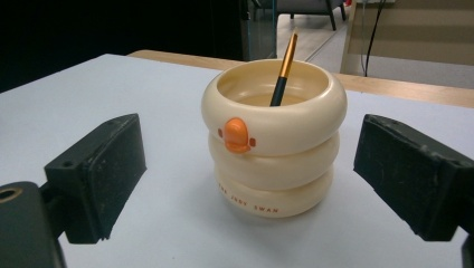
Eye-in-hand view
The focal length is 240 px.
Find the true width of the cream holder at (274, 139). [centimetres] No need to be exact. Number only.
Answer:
10
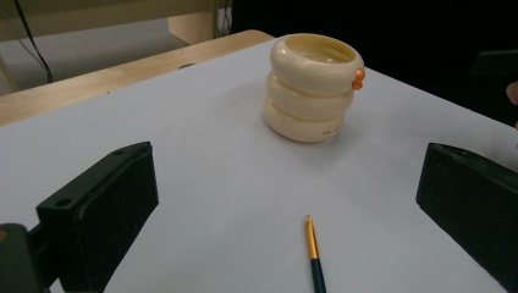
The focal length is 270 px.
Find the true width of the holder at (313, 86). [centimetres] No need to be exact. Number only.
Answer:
10
